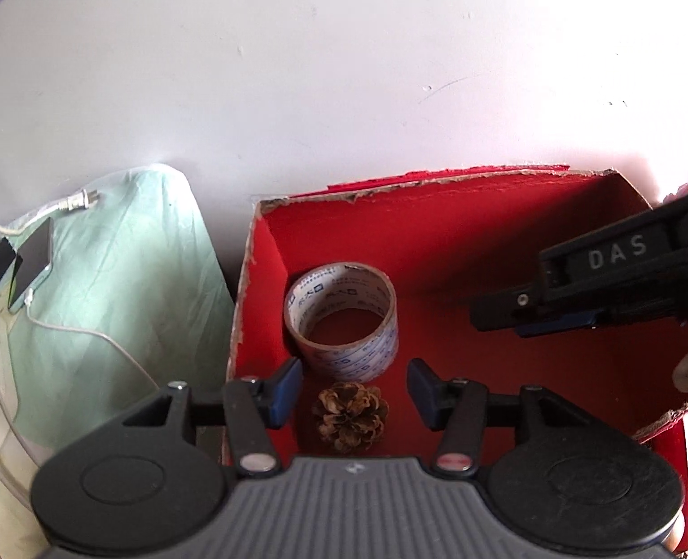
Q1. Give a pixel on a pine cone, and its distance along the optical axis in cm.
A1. (x=350, y=416), 21 centimetres

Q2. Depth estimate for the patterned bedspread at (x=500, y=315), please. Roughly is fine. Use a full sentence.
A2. No patterned bedspread in view, so I can't say.

